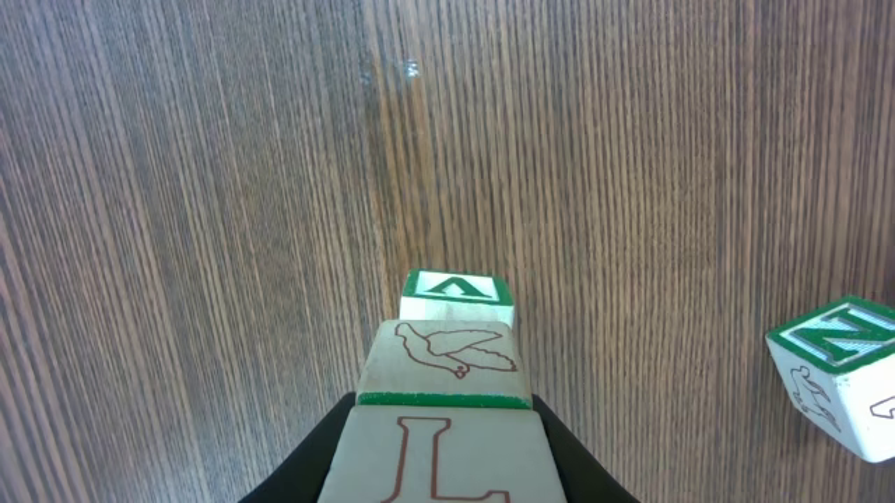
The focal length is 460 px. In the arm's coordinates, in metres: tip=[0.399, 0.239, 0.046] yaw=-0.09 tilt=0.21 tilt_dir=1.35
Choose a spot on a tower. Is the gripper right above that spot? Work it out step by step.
Tower: pixel (445, 362)
Going straight down, the gripper lands at: (439, 320)
Error right in the picture: about 0.000 m
Error up in the picture: about 0.014 m (measured parallel to the ground, though from here the point appears below the landing spot)
Picture right, in the arm's axes = (cos(yaw), sin(yaw)) = (cos(-0.09), sin(-0.09)) = (0.996, -0.090)
Picture up, in the arm's axes = (-sin(yaw), cos(yaw)) = (0.090, 0.996)
Move = error right * picture right + error up * picture up = 0.000 * (0.996, -0.090) + 0.014 * (0.090, 0.996) = (0.001, 0.014) m
Target = tip + move = (0.399, 0.239) + (0.001, 0.014) = (0.400, 0.253) m
Length of the move = sqrt(0.001^2 + 0.014^2) = 0.014 m
Lined up (within 0.02 m)? 0.014 < 0.02, so yes
